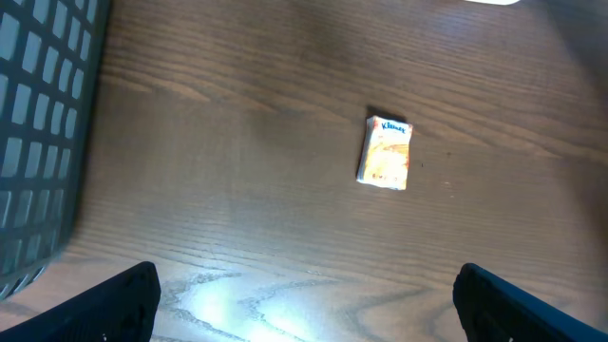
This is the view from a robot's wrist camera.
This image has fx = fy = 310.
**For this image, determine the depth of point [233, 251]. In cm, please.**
Close to 33.6 cm.

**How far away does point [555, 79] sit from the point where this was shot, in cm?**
It's about 40.5 cm away.

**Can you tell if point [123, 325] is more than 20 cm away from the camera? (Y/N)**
N.

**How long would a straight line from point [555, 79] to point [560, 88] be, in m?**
Roughly 0.015 m.

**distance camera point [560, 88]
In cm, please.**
Its depth is about 40.5 cm.

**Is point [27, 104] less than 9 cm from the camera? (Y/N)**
N.

